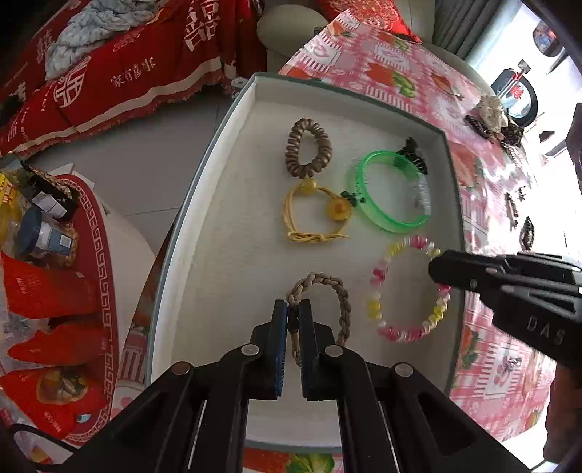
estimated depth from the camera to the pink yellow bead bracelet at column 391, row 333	12.5cm
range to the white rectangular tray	15.5cm
